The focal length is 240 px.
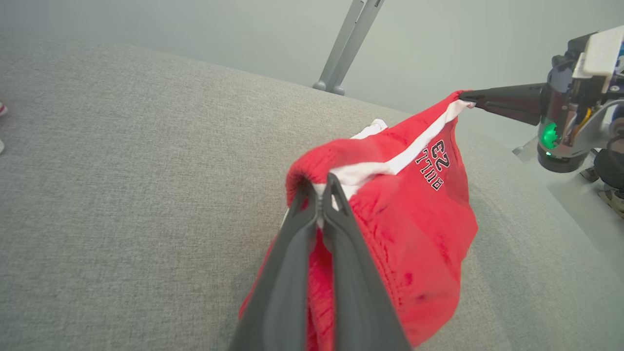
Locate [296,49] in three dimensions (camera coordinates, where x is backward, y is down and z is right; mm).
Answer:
(-617, -309, -40)

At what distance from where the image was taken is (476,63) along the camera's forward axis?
29.39 inches

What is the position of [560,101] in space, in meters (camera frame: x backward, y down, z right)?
(-0.200, -0.059, 0.222)

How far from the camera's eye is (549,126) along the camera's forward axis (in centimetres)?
21.7

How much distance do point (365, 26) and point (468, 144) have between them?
15.26 inches

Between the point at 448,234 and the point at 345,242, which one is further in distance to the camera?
the point at 448,234

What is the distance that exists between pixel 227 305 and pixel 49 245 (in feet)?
0.380

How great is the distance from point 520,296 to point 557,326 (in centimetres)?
6.7

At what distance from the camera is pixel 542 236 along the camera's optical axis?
1.204 feet

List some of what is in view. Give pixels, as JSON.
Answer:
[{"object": "shorts", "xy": [414, 219]}]

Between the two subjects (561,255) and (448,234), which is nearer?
(448,234)

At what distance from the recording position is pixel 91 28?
492 mm

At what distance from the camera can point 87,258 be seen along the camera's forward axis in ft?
0.461

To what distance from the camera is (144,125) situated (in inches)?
8.51

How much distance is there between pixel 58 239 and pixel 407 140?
0.290m

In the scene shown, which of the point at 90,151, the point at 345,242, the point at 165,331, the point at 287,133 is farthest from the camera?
the point at 287,133

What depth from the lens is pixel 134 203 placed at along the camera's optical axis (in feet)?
0.559

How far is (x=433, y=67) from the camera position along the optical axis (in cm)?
73.2
